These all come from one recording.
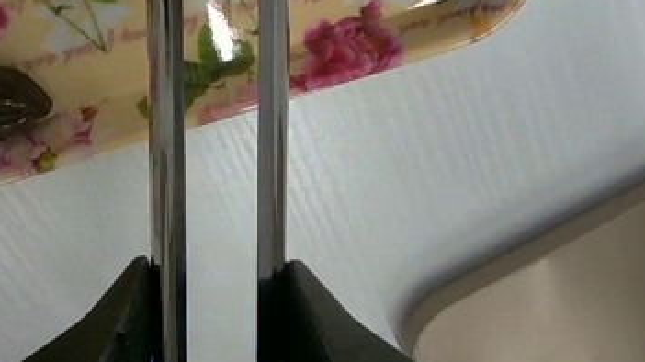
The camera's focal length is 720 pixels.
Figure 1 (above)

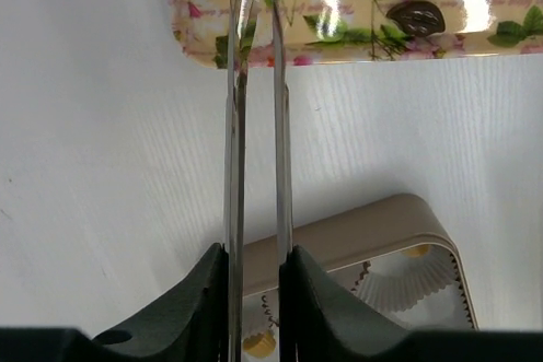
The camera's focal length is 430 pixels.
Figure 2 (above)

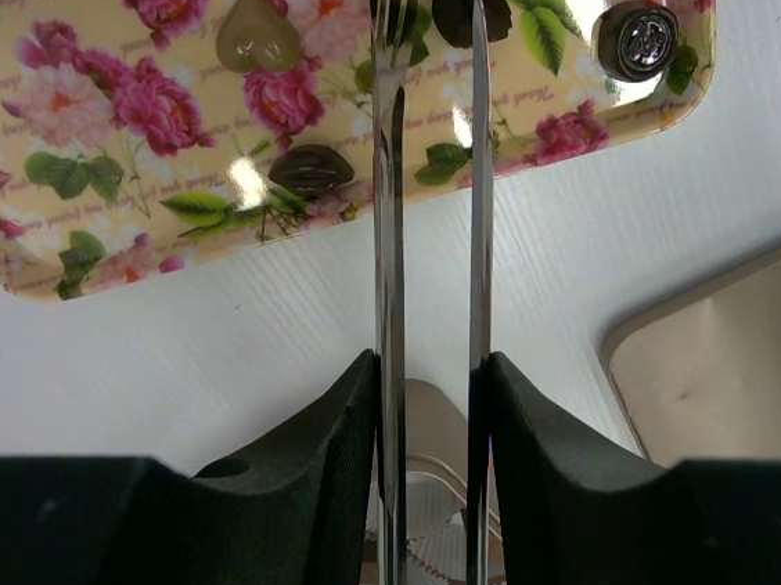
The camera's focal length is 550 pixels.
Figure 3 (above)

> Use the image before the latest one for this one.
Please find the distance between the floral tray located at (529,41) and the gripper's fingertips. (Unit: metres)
0.203 meters
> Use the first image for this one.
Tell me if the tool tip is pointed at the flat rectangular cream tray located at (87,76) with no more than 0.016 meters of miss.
no
